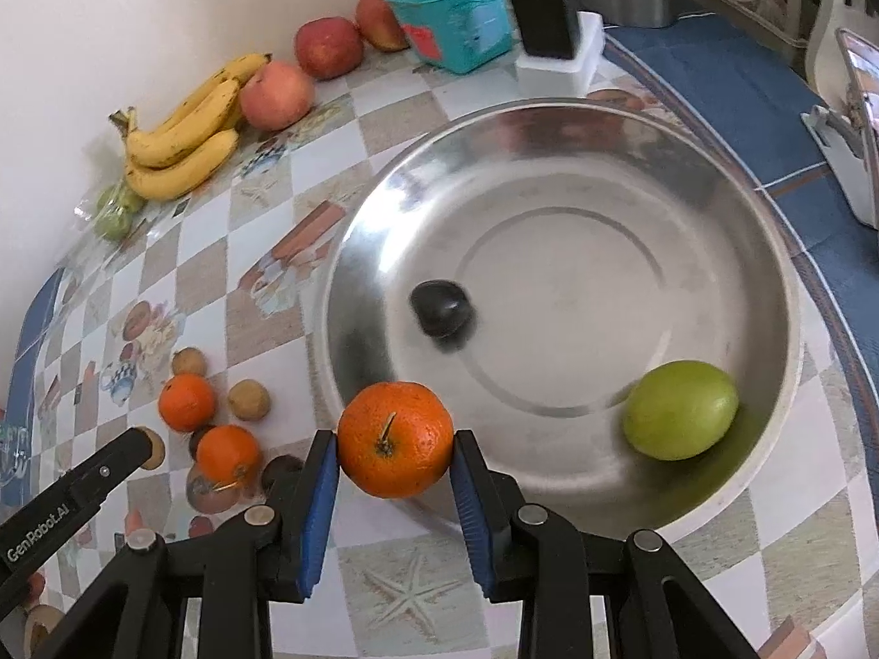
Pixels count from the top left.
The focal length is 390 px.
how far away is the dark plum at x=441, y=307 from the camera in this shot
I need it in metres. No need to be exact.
0.18
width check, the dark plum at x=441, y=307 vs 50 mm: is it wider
No
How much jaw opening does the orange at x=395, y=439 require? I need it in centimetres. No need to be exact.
3
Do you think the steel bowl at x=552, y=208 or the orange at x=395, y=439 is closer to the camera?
orange
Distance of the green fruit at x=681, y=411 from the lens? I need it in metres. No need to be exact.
0.11
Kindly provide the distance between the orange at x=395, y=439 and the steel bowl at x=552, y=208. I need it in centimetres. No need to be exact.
16
